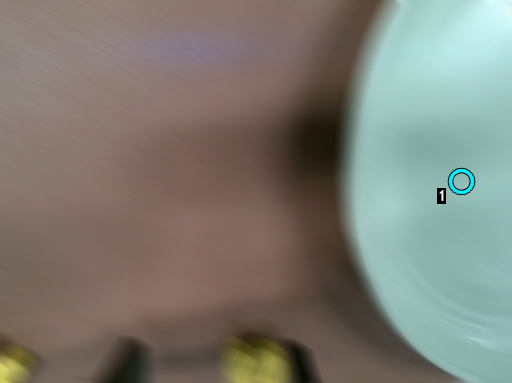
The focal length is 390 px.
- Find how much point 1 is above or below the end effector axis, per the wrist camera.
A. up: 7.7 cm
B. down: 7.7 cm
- A
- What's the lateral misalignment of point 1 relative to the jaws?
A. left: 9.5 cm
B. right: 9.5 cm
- B
